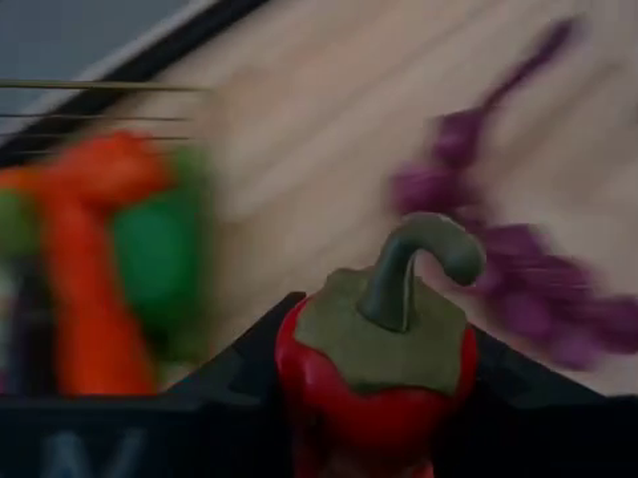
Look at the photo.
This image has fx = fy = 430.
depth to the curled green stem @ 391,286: 68 millimetres
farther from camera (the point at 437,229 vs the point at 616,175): the point at 616,175
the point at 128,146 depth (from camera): 284 millimetres
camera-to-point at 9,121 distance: 370 millimetres
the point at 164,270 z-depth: 252 millimetres
